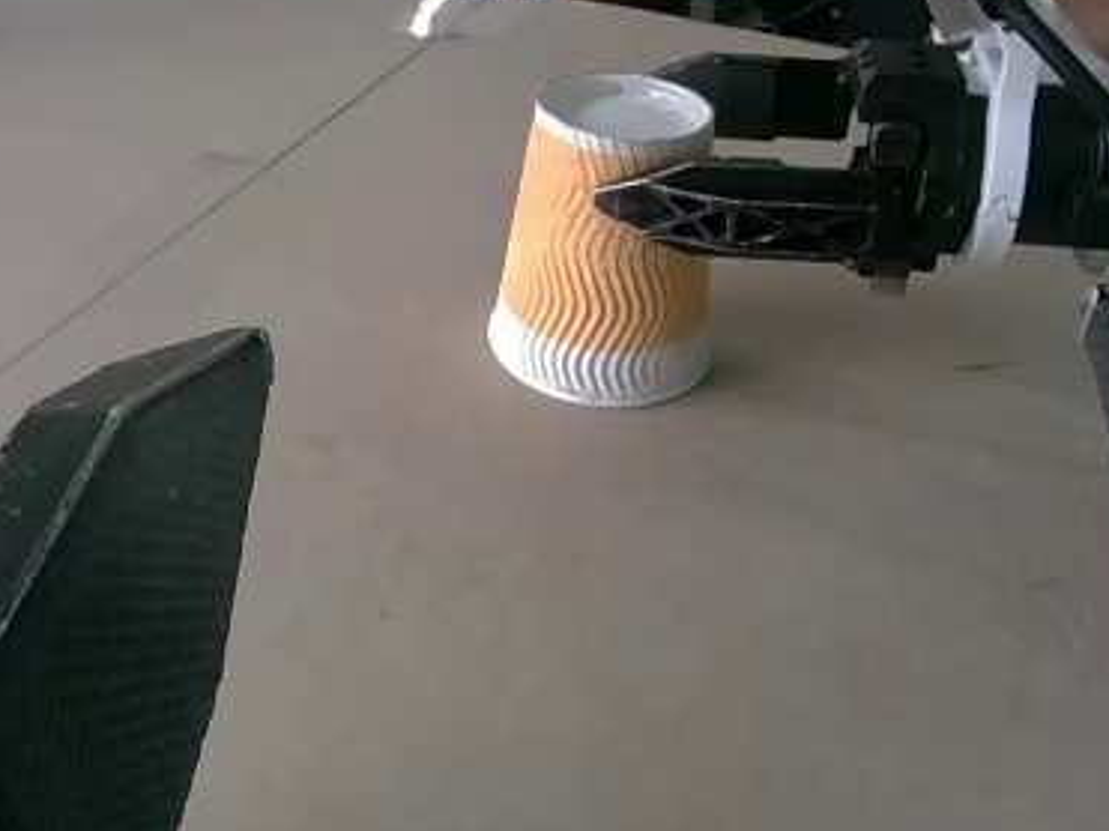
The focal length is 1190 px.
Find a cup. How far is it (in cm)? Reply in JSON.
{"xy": [602, 306], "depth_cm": 35.5}
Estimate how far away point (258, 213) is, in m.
0.465
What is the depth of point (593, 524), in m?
0.327
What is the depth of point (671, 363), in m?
0.367
